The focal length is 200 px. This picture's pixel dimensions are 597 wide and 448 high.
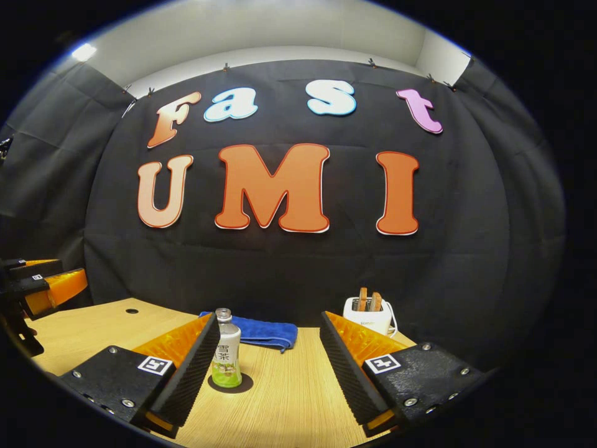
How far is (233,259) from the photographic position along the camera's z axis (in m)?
0.602

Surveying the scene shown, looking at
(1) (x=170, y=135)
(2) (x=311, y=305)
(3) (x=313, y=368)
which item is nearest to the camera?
(3) (x=313, y=368)

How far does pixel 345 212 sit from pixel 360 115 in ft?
1.494

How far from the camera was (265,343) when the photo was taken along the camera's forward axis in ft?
1.507

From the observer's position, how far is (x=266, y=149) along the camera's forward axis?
0.637m

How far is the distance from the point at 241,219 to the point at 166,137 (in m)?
0.616

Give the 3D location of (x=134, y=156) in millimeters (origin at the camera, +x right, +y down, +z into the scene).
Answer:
(-782, -393, 681)

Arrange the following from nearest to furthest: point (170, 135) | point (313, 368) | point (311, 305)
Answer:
point (313, 368) → point (311, 305) → point (170, 135)

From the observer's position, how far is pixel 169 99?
76.7cm

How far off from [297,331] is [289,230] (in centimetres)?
36.7

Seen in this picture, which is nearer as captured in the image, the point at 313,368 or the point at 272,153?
the point at 313,368

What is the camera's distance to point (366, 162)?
608 millimetres

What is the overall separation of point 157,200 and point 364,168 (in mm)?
769

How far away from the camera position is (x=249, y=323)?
0.537m

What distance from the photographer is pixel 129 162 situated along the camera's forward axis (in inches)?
26.56

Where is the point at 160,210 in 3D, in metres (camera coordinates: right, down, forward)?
(-0.517, -0.063, 0.630)

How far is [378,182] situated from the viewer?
23.47 inches

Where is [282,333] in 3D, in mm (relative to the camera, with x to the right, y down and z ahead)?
(-36, 358, 502)

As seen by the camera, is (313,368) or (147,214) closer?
(313,368)

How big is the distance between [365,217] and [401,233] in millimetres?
133

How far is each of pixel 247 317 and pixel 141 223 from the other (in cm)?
59.4

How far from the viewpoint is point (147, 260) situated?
0.618m

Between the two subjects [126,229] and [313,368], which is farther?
[126,229]
